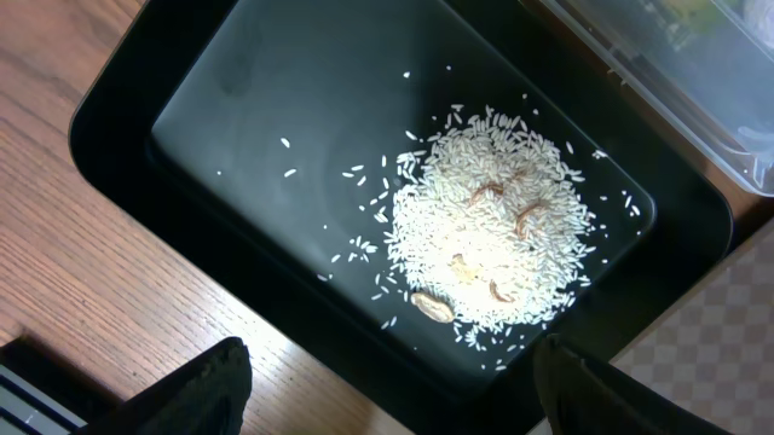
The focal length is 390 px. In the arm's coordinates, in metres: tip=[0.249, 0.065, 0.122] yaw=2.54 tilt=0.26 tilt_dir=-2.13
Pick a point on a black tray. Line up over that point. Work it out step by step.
Black tray: pixel (296, 79)
Spot straight below the gripper: (391, 234)
Offset right in the picture ≈ -0.051 m
Offset up in the picture ≈ 0.084 m
Picture right, in the arm's axes = (cos(yaw), sin(yaw)) = (cos(2.54), sin(2.54)) = (-0.824, 0.566)
Picture up, in the arm's axes = (-sin(yaw), cos(yaw)) = (-0.566, -0.824)
Move = offset right × picture right + offset up × picture up = -0.051 × (-0.824, 0.566) + 0.084 × (-0.566, -0.824) = (-0.006, -0.098) m
Target = tip + move = (0.249, 0.065) + (-0.006, -0.098) = (0.243, -0.033) m
Length of the move = √((-0.006)² + (-0.098)²) = 0.098 m
Already lined up (within 0.02 m)? 0.098 ≥ 0.02, so no
